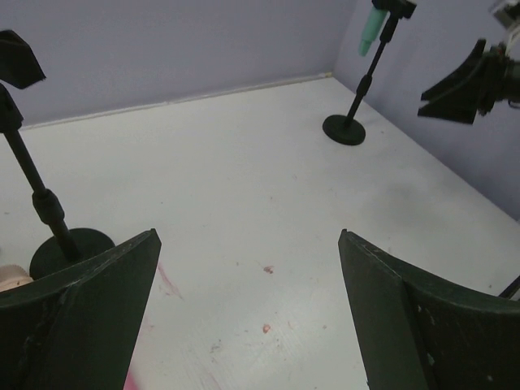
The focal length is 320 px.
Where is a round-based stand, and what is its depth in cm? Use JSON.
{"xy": [353, 134], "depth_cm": 77.6}
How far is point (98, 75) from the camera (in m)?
0.63
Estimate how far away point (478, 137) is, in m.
0.74
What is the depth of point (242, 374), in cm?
39.8
